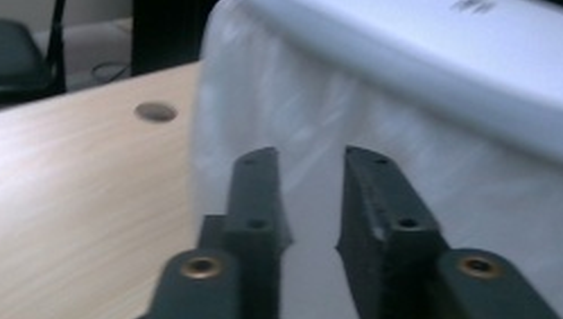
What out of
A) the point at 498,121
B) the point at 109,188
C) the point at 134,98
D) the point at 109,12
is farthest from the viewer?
the point at 109,12

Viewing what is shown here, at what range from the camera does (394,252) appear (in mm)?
76

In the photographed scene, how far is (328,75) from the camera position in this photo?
17.6 centimetres

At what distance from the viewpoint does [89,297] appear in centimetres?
35.4

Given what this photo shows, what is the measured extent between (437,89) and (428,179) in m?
0.030

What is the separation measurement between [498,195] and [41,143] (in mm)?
458

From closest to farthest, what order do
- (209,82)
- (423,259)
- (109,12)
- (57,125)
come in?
1. (423,259)
2. (209,82)
3. (57,125)
4. (109,12)

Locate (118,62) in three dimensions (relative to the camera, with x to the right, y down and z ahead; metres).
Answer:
(-0.724, -0.431, 2.148)

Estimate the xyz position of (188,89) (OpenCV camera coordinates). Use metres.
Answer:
(-0.126, -0.094, 0.657)

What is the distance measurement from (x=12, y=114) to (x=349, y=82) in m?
0.472

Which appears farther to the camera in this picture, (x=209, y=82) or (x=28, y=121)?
(x=28, y=121)

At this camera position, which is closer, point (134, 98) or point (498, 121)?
point (498, 121)

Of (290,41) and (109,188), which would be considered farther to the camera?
(109,188)

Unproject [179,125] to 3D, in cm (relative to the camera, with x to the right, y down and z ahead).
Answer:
(-12.1, -4.0, 57.7)

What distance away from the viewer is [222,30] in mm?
207

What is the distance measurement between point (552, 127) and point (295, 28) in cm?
9.0

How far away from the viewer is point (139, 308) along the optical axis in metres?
0.356

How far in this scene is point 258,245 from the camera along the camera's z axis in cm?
7.5

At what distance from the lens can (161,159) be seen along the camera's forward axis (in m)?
0.513

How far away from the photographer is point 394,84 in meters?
0.161

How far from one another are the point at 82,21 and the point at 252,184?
1.959 metres

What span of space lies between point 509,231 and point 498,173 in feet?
0.066

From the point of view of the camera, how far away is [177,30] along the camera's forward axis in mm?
1715
